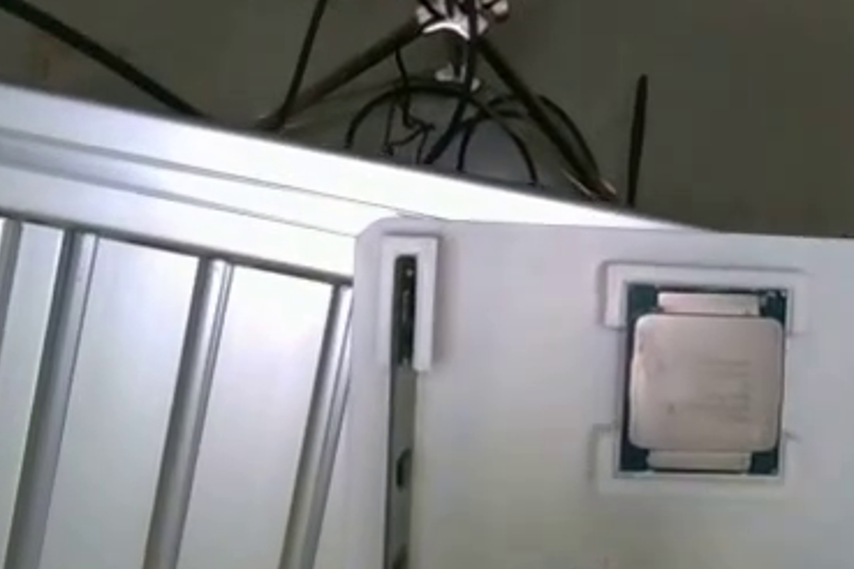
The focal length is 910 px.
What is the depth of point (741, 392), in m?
0.249
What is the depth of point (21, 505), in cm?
26.3
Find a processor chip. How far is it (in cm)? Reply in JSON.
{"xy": [704, 361], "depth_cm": 24.9}
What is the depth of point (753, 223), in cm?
112.5
